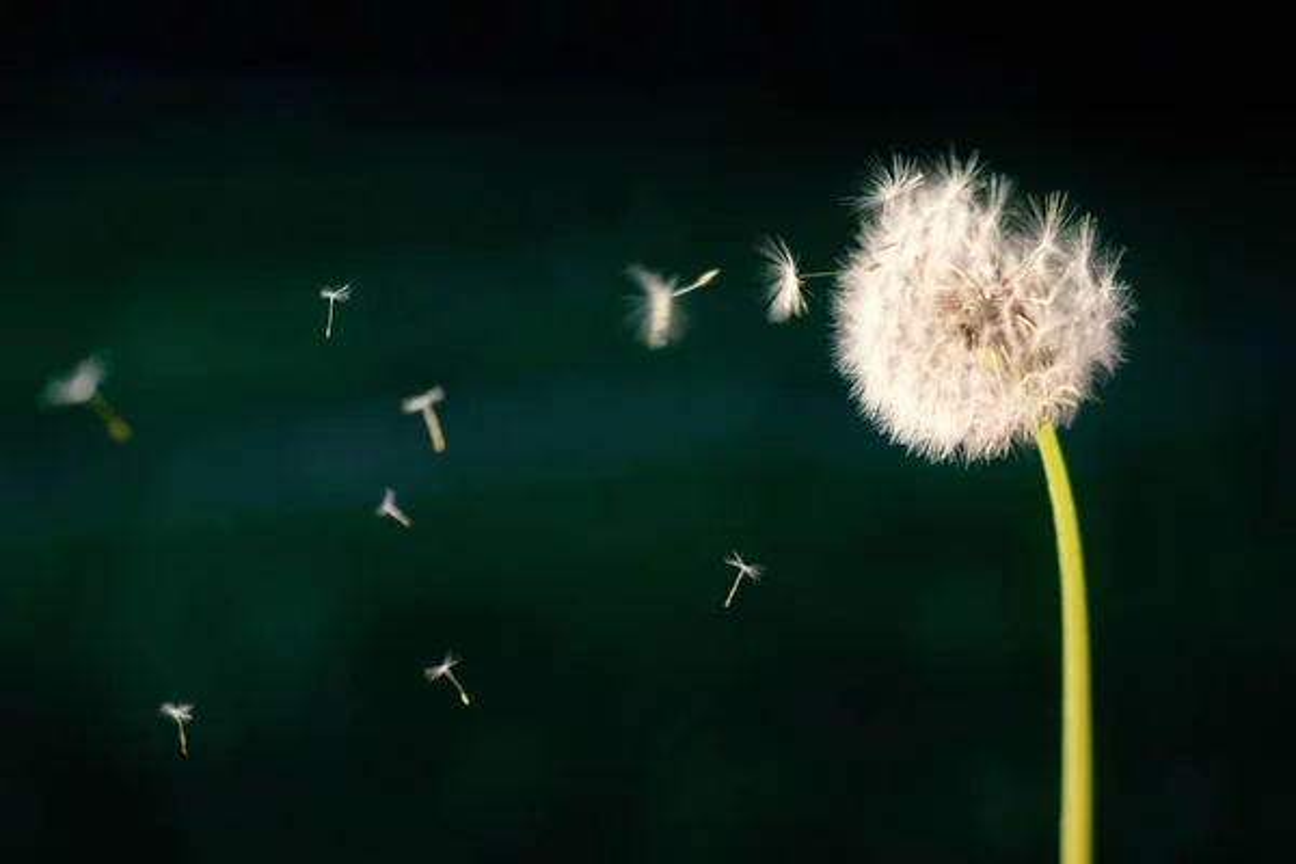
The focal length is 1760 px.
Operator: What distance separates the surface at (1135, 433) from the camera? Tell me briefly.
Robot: 0.296 m.
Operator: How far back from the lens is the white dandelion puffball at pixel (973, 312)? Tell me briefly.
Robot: Approximately 0.225 m.
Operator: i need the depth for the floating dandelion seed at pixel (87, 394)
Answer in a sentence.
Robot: The floating dandelion seed at pixel (87, 394) sits about 0.268 m away.
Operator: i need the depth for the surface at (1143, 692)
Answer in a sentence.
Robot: It's about 0.296 m away.
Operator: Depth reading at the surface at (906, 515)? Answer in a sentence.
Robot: It's about 0.291 m away.
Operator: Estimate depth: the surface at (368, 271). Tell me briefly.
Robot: About 0.280 m.
